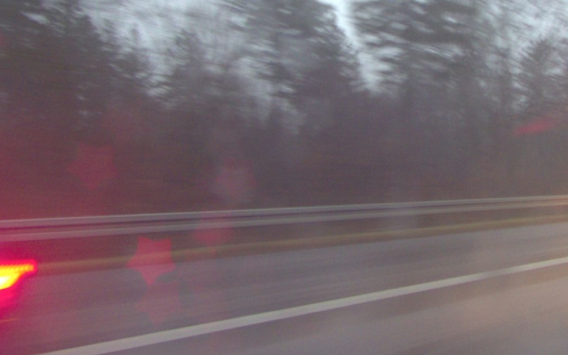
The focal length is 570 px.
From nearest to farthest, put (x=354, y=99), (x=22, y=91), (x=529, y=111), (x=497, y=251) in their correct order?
(x=497, y=251) < (x=354, y=99) < (x=22, y=91) < (x=529, y=111)

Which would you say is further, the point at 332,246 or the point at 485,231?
the point at 485,231

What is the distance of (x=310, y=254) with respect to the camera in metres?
10.3

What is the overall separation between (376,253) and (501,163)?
43.2 meters

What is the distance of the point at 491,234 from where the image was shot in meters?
13.0

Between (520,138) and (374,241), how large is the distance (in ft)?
127

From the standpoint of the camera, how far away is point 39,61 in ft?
67.0

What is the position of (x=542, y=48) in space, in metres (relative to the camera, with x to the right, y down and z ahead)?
(18.00, -8.61, 38.14)

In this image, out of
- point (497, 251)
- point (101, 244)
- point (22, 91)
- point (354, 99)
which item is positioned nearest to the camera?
point (497, 251)

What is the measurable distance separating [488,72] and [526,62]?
4567mm

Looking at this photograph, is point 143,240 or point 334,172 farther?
point 334,172

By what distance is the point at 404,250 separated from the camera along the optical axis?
10.2 meters

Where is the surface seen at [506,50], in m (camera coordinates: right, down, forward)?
(18.48, -10.10, 45.69)

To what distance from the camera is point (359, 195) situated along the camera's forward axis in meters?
23.6

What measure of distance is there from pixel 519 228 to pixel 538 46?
98.9 feet

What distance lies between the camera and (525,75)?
1751 inches

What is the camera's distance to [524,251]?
10258 mm

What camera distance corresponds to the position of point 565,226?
49.1ft

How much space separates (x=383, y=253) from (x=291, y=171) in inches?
327

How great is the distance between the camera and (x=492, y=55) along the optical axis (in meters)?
45.6

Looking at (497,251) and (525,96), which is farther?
(525,96)

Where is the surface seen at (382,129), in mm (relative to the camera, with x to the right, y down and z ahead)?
(3803, -1742, 21611)

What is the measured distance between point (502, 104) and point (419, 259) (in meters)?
43.5
